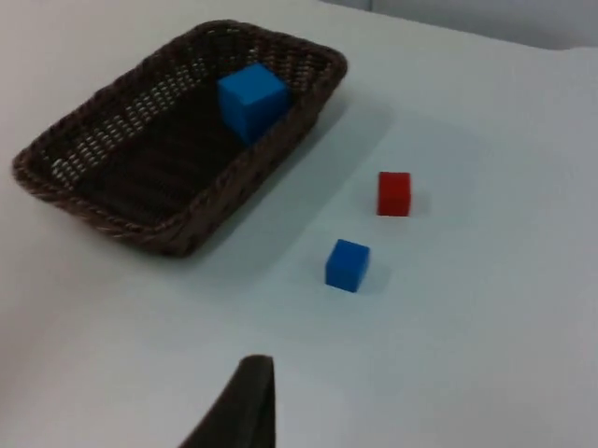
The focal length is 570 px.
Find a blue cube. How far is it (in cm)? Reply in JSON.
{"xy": [253, 99], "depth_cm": 53.5}
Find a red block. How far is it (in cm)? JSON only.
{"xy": [392, 193], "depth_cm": 50.0}
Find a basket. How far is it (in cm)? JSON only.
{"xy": [122, 229], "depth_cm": 43.8}
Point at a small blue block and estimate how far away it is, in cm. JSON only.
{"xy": [348, 266], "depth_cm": 44.8}
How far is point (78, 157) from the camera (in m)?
0.539
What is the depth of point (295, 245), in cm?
50.2
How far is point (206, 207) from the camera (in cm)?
45.5
